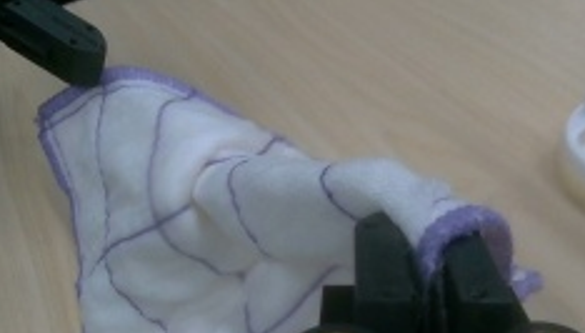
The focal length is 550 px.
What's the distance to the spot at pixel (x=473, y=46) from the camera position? The camera is 367 millimeters from the spot at pixel (x=473, y=46).
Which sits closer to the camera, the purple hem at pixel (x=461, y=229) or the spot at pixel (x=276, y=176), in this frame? The purple hem at pixel (x=461, y=229), I think.
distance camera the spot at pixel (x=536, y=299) I'd say 230 millimeters.
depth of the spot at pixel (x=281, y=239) It's roughly 161 millimeters from the lens.
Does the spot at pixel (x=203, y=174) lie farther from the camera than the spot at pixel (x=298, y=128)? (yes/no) no
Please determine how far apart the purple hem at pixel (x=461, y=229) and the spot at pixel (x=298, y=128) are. Approximately 243 millimeters.
